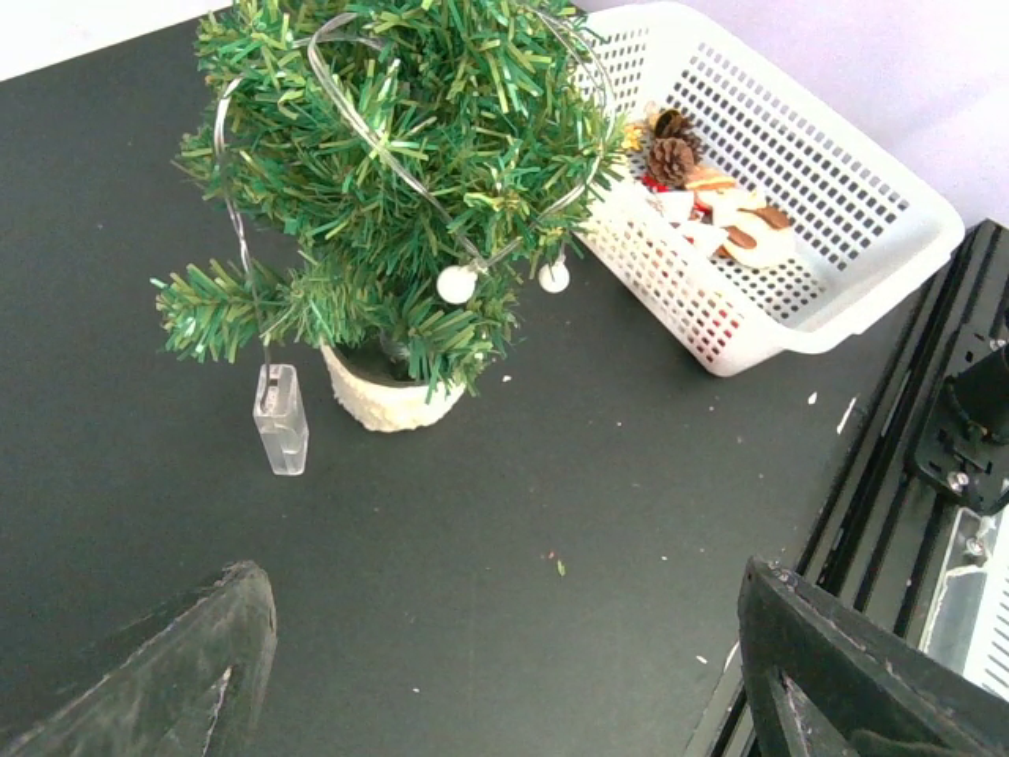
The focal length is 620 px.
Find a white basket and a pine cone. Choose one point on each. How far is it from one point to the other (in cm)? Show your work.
White basket: at (874, 229), depth ≈ 53.9 cm
Pine cone: at (670, 158), depth ≈ 57.8 cm
Difference in the image plane ≈ 18.5 cm
Depth difference = 57.8 − 53.9 = 3.9 cm
Total distance = √(difference in the image plane² + depth difference²) = √(18.5² + 3.9²) = 18.9 cm
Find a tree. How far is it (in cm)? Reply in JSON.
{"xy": [464, 85], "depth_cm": 21.3}
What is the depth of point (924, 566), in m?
0.44
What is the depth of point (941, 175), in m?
0.70
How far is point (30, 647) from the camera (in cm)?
30.9
